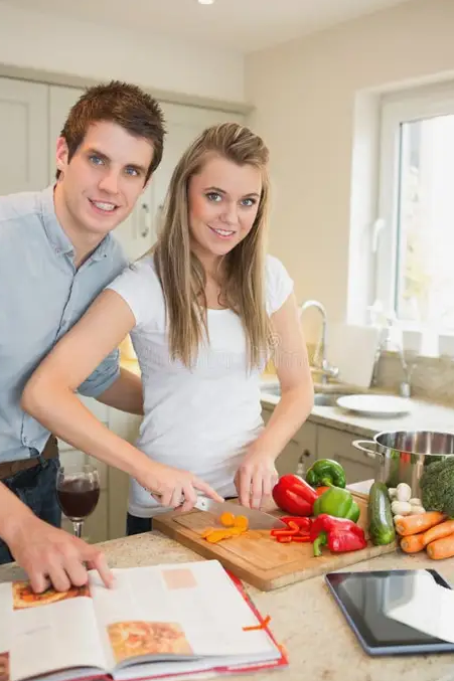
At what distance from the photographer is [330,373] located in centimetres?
332

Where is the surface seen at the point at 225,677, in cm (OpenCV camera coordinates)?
(0, 40, 90)

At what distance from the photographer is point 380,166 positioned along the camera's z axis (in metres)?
3.42

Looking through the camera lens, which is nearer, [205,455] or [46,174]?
[205,455]

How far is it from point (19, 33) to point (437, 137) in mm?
1851

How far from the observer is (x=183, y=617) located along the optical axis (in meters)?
1.01

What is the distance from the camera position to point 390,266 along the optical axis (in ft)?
11.2

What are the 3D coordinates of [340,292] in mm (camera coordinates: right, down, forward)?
(523, -222, 3469)

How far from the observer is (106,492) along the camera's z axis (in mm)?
3297

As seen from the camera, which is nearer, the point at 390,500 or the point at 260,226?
the point at 390,500

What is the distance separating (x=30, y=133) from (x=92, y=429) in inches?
89.0

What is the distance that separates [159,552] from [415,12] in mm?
2533

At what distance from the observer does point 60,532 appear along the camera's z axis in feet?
3.75

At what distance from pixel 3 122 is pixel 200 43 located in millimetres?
1125

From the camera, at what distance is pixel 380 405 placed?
9.38 feet

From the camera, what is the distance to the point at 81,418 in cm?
137

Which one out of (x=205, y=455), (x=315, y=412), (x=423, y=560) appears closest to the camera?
(x=423, y=560)

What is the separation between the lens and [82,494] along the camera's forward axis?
139 centimetres

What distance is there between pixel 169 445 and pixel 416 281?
203 cm

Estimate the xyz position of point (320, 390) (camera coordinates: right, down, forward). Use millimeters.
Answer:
(399, 214, 3205)

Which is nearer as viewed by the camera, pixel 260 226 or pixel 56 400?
pixel 56 400

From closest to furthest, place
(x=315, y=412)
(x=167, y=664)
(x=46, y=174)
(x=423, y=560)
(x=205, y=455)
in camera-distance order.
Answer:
(x=167, y=664) < (x=423, y=560) < (x=205, y=455) < (x=315, y=412) < (x=46, y=174)

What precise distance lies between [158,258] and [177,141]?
2.22 meters
